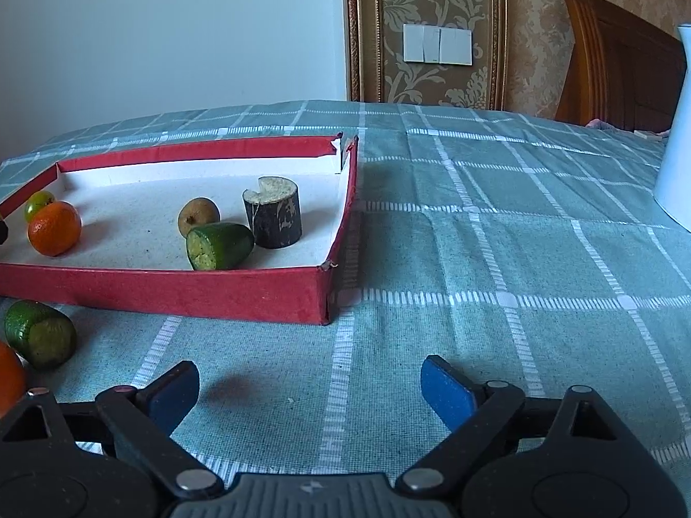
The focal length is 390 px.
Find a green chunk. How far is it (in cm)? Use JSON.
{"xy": [224, 245], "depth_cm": 21.1}
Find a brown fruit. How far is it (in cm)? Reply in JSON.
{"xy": [201, 212], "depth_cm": 24.4}
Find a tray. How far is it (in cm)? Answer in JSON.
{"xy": [293, 277], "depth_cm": 17.0}
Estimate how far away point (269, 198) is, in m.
0.229
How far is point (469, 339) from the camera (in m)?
0.174
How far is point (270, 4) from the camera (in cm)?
71.2
